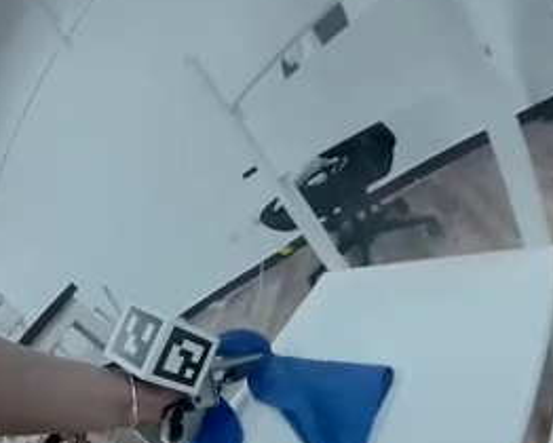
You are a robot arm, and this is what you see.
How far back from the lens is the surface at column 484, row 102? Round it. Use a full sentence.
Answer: The distance from the camera to the surface at column 484, row 102 comes out to 0.25 metres.
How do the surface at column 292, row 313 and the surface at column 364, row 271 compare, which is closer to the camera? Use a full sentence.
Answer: Checking the surface at column 292, row 313 against the surface at column 364, row 271, the one with less depth is the surface at column 364, row 271.
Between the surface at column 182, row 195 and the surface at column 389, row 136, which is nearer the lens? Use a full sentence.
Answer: Between the surface at column 389, row 136 and the surface at column 182, row 195, the one that comes first in depth is the surface at column 389, row 136.
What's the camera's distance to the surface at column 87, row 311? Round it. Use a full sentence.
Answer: Relative to the camera, the surface at column 87, row 311 sits at a depth of 0.84 metres.
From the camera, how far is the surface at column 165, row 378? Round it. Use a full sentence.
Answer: The surface at column 165, row 378 lies at roughly 0.27 metres from the camera.
